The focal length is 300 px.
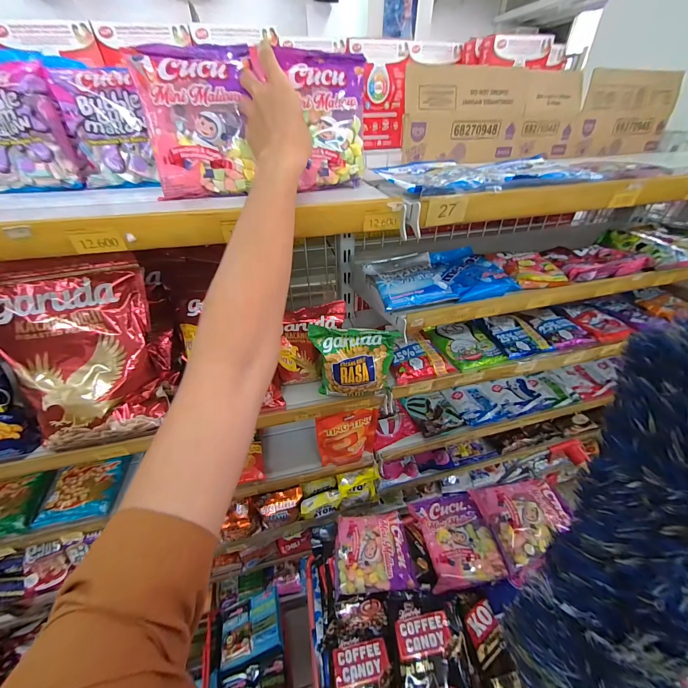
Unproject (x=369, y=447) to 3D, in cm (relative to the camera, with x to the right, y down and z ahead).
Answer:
(6.6, 26.3, 76.3)

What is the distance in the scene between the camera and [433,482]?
1049 millimetres

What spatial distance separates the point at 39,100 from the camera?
0.442 metres

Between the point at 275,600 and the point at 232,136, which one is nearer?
the point at 232,136

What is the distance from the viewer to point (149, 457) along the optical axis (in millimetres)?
206

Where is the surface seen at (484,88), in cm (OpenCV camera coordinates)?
(29.7, -54.1, 63.8)

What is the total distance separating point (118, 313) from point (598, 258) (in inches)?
35.82

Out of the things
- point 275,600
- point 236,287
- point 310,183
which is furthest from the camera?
point 275,600

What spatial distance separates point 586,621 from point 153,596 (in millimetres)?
386

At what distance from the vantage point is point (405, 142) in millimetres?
646

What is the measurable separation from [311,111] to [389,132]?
55.4 cm

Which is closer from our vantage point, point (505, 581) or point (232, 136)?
point (232, 136)

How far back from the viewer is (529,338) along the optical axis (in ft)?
2.317

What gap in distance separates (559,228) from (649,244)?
0.915 ft

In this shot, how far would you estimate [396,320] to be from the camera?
0.526 m

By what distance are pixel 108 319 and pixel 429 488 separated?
1.021 metres

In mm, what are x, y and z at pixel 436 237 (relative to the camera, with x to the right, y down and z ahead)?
(245, -285, 803)

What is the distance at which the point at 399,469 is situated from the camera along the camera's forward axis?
902mm

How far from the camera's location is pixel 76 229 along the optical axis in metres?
0.329

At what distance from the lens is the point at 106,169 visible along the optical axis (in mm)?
490

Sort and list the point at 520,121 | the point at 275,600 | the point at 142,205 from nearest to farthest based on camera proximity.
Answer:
the point at 142,205
the point at 520,121
the point at 275,600

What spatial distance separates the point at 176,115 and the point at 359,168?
25.2 cm

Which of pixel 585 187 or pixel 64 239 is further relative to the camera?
pixel 585 187
